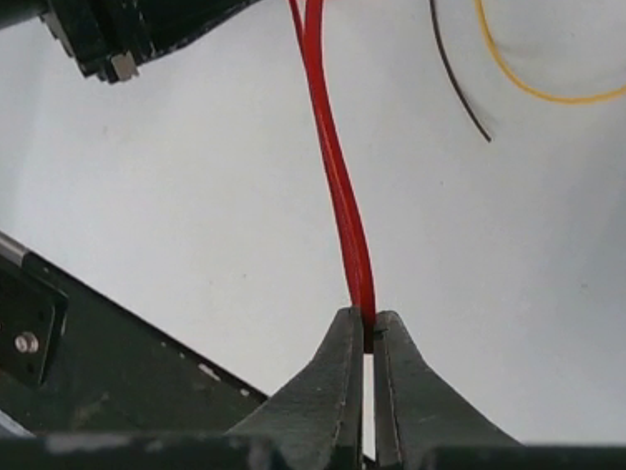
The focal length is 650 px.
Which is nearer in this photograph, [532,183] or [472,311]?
[532,183]

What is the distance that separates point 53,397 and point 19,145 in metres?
0.163

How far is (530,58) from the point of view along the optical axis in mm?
268

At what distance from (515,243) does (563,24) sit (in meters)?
0.094

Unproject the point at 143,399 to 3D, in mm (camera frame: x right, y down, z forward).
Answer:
(-101, 99, 399)

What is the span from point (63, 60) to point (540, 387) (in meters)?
0.315

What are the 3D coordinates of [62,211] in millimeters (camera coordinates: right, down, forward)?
(-151, -14, 408)

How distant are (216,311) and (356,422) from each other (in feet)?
0.947

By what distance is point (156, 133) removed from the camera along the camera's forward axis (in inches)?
14.37

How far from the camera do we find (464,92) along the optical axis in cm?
28.3

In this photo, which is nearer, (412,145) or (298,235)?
(412,145)

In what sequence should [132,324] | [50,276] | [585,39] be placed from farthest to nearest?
1. [50,276]
2. [132,324]
3. [585,39]

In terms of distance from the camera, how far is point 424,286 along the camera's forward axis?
30.7cm

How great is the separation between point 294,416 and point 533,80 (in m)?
0.224

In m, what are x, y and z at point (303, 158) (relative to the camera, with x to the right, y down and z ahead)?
(-0.004, -0.038, 0.326)

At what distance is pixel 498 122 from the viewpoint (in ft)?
0.913

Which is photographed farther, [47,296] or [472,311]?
[47,296]

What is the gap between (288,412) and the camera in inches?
3.48

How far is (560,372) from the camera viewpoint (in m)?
0.283

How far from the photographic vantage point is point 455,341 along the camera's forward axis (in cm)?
30.4

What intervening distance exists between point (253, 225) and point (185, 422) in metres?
0.130

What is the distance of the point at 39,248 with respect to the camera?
0.423 m

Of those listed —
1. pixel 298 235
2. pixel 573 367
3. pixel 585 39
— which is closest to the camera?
pixel 585 39
